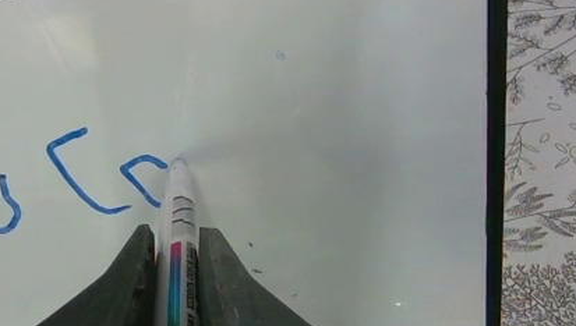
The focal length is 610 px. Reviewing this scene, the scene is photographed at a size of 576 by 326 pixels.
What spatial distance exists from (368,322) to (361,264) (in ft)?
0.105

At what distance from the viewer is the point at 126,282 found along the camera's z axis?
101mm

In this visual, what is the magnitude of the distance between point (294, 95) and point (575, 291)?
20.3cm

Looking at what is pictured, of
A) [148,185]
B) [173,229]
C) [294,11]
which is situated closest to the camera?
[173,229]

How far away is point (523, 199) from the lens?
0.343m

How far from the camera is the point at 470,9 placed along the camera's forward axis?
19.5 cm

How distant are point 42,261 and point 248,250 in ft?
0.268

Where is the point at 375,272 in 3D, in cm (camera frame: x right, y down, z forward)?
(3.3, 4.3, 24.4)

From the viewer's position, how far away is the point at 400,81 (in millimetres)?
204

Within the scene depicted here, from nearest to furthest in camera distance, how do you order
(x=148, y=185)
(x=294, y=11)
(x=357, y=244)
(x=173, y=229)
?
1. (x=173, y=229)
2. (x=294, y=11)
3. (x=148, y=185)
4. (x=357, y=244)

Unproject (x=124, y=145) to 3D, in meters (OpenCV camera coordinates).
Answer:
(-0.057, -0.006, 0.204)

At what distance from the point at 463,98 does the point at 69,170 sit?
137mm

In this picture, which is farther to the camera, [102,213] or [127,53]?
[102,213]

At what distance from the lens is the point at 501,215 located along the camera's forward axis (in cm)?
23.7

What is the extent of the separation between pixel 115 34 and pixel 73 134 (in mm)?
40

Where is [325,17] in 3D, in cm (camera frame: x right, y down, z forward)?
(1.1, -4.5, 19.1)

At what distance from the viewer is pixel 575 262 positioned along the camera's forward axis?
0.329m

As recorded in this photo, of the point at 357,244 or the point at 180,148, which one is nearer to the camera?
the point at 180,148

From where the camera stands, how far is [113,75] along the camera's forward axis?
192mm

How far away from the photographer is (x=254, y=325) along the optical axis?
86mm

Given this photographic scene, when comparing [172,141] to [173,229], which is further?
[172,141]

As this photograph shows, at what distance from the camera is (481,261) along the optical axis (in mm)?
247

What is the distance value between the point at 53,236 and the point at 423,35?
0.149 metres
